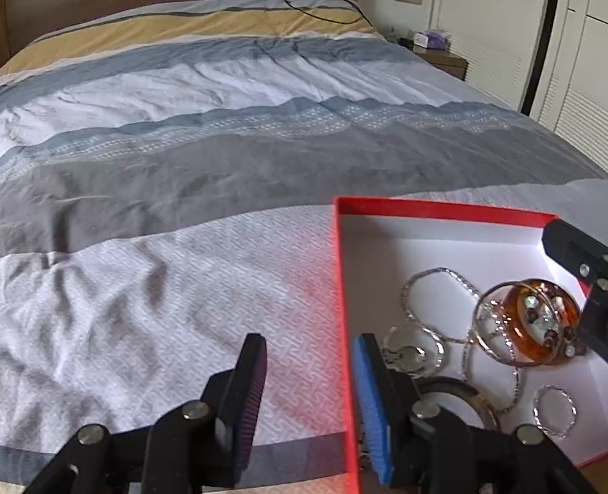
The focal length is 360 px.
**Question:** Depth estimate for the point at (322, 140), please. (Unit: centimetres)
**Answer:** Approximately 39.4 cm.

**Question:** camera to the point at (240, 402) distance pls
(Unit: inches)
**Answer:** Approximately 3.2 in.

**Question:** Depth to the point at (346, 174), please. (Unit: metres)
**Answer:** Approximately 0.337 m.

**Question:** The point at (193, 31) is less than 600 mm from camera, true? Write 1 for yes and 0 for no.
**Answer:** 0

